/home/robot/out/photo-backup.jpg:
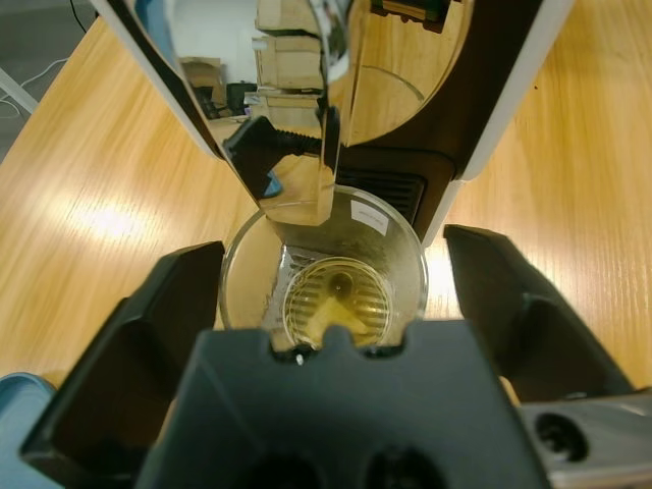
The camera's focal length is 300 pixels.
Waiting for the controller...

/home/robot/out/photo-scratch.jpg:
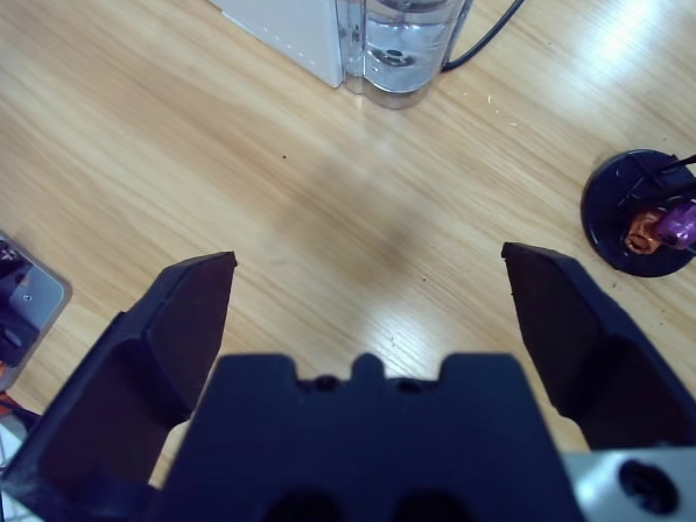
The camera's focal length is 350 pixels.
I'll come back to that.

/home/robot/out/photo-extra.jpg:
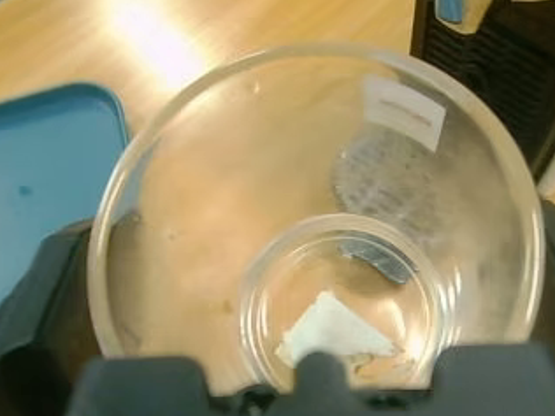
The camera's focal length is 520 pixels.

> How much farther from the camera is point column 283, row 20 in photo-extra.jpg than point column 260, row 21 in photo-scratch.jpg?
11.9 centimeters
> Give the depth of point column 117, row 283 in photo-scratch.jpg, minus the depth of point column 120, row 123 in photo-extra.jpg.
-5.8 centimeters
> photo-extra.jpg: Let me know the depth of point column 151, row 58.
40.1 centimeters
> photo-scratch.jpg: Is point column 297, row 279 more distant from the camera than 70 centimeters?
no
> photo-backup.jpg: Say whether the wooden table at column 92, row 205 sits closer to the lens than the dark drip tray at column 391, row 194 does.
no
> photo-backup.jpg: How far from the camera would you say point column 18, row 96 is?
105.2 centimeters
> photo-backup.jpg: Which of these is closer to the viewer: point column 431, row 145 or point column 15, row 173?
point column 431, row 145
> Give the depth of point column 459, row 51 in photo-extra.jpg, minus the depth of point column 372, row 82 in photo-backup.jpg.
18.6 centimeters
